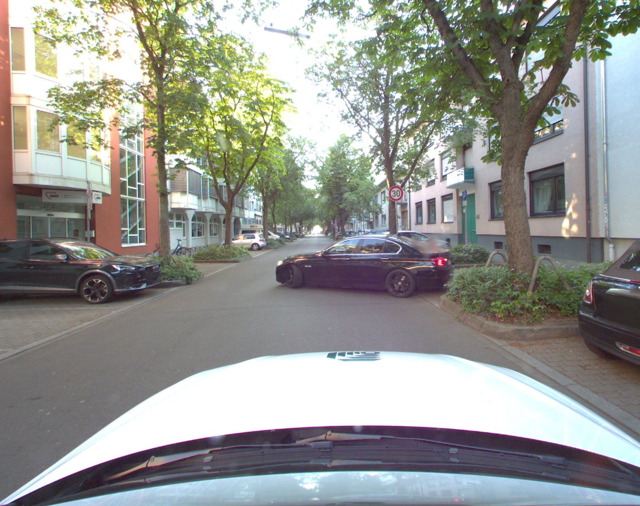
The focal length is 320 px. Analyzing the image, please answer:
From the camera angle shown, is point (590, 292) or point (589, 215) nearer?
point (590, 292)

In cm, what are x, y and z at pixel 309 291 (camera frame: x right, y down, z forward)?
(-20, 94, 844)

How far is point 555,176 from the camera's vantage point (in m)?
11.4

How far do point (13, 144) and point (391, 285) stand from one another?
14595mm

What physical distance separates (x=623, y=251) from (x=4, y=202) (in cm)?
1716

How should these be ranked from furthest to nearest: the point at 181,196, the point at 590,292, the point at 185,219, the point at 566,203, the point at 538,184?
the point at 185,219
the point at 181,196
the point at 538,184
the point at 566,203
the point at 590,292

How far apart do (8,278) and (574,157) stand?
16494 millimetres

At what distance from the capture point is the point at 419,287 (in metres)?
7.20

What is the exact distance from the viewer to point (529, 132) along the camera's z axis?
175 inches

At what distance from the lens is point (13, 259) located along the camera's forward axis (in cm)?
824

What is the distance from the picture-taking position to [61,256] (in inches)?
323

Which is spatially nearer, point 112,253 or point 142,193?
point 112,253

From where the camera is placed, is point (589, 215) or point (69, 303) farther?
point (589, 215)

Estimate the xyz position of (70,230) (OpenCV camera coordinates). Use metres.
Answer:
(-12.17, -1.17, 17.19)

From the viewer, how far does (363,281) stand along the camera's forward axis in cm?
791

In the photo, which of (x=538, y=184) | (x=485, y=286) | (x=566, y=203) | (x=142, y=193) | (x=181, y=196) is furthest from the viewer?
(x=181, y=196)

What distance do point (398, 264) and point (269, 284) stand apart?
4.03 metres

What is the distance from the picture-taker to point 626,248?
3275 millimetres

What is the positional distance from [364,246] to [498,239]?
10.7 metres

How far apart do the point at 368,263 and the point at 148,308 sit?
4919 millimetres

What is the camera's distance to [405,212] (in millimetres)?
34541

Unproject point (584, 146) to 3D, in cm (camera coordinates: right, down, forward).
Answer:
(890, -352, 983)

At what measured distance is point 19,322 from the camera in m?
6.68
